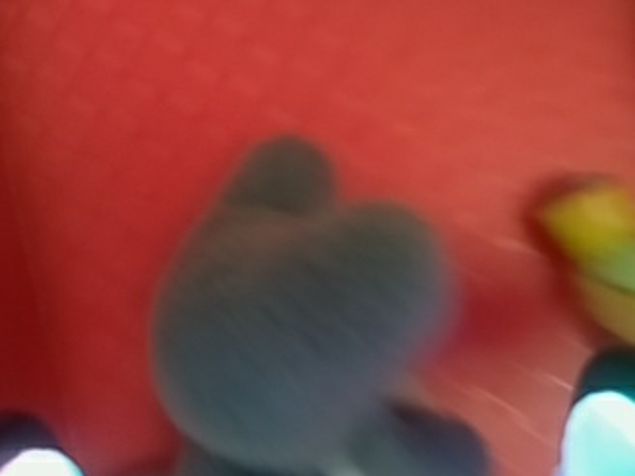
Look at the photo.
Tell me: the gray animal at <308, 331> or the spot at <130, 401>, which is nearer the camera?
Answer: gray animal at <308, 331>
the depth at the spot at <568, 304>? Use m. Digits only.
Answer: 0.102
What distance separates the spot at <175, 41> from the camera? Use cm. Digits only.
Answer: 10.9
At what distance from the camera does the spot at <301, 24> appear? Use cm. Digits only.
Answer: 10.7
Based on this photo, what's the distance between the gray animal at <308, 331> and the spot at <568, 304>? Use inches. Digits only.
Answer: 2.1
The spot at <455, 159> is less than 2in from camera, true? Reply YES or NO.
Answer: NO.
